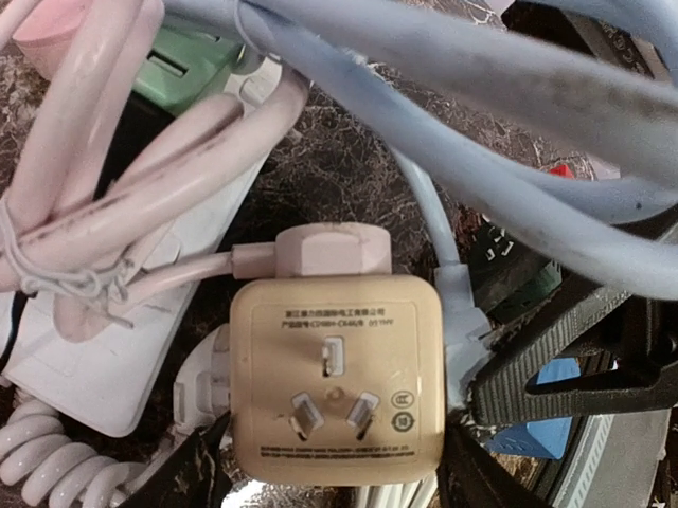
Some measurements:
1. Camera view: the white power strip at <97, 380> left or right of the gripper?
Left.
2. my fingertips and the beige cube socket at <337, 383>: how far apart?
23 millimeters.
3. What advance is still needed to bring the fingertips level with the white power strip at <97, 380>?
5 millimeters.
